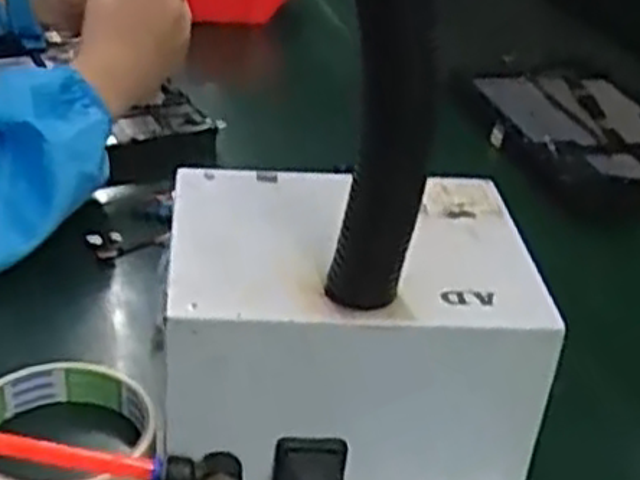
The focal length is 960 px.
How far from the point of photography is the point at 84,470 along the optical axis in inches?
15.26

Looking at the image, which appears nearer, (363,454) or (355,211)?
(355,211)

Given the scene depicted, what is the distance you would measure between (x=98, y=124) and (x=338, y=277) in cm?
26.4

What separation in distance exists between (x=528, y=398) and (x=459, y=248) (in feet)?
0.222

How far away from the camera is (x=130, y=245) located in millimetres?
585

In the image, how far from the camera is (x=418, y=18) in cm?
31.6

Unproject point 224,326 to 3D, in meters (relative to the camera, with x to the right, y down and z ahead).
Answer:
(-0.036, 0.032, 0.357)

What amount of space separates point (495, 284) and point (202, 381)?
122mm

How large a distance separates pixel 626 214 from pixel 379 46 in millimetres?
404

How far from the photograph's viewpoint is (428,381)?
378 millimetres

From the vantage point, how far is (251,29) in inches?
35.38

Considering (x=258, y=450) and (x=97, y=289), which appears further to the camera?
(x=97, y=289)

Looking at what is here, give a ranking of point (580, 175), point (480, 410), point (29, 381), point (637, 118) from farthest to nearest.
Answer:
point (637, 118) > point (580, 175) > point (29, 381) > point (480, 410)

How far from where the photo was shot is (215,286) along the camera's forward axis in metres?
0.375

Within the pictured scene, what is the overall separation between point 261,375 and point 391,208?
3.29 inches

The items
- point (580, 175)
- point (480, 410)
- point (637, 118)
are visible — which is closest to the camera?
point (480, 410)

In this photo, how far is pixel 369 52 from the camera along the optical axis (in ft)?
1.055

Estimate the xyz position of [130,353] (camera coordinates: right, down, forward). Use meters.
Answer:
(-0.103, 0.062, 0.516)

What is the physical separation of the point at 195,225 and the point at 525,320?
139 mm

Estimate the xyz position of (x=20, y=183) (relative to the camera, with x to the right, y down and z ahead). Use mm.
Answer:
(-174, -33, 553)

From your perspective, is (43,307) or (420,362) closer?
(420,362)

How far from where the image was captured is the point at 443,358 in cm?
37.2

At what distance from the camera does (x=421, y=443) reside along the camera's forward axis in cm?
39.5
